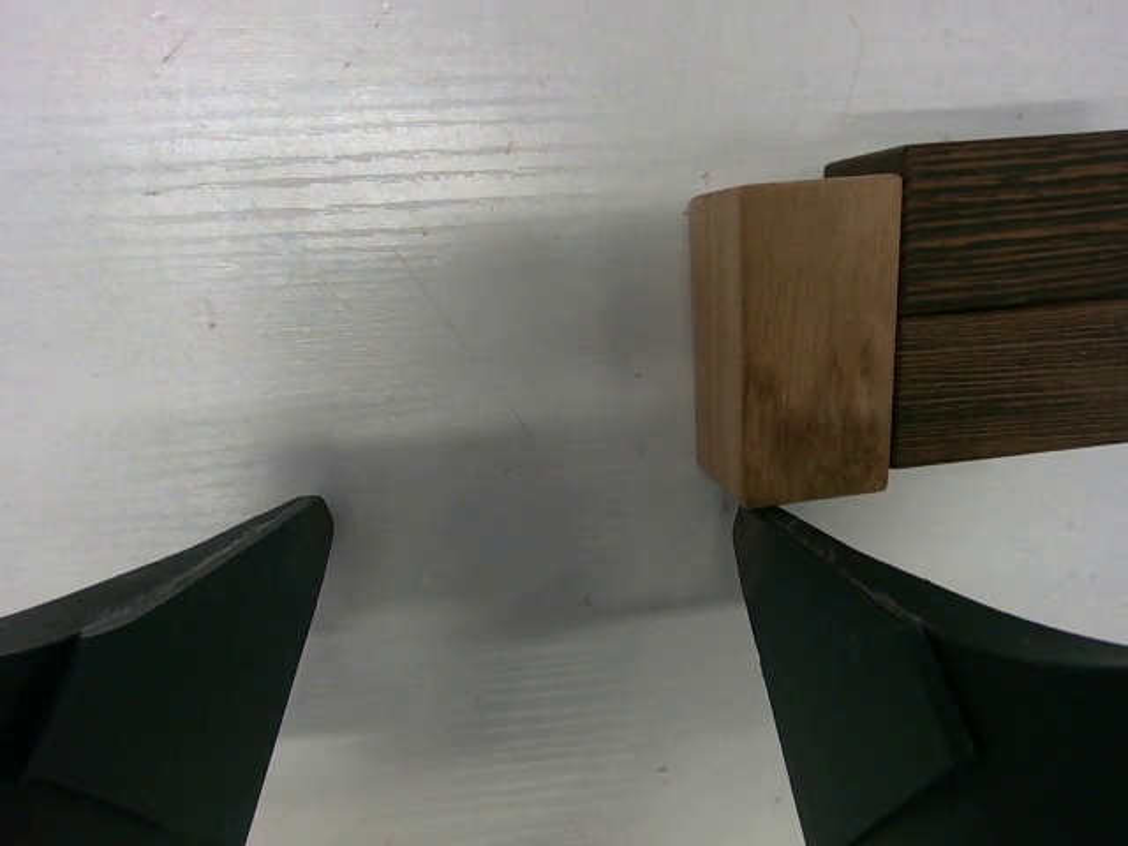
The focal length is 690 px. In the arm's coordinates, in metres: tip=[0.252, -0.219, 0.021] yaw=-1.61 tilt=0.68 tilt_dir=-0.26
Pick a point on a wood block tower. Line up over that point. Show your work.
Wood block tower: pixel (952, 335)
Going straight down, the gripper lands at: (528, 505)
Gap right in the image ≈ 0.074 m
Gap up in the image ≈ 0.040 m
Image right, in the arm's axes = (cos(yaw), sin(yaw)) = (cos(-1.61), sin(-1.61)) = (-0.039, -0.999)
Image up, in the arm's axes = (-sin(yaw), cos(yaw)) = (0.999, -0.039)
Move = gap right × image right + gap up × image up = 0.074 × (-0.039, -0.999) + 0.040 × (0.999, -0.039) = (0.037, -0.075) m
Goal = tip + move = (0.252, -0.219) + (0.037, -0.075) = (0.289, -0.294) m
Length of the move = √(0.037² + (-0.075)²) = 0.084 m
Lined up to begin with (within 0.02 m)? 0.084 ≥ 0.02, so no
